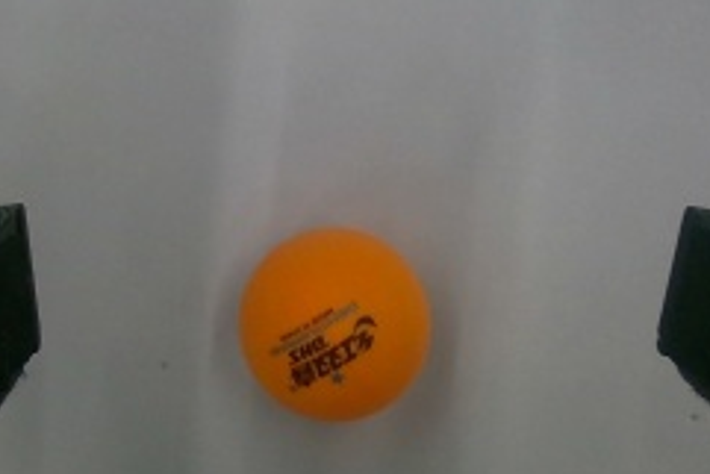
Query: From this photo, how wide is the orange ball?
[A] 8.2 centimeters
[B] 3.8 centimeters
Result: [B]
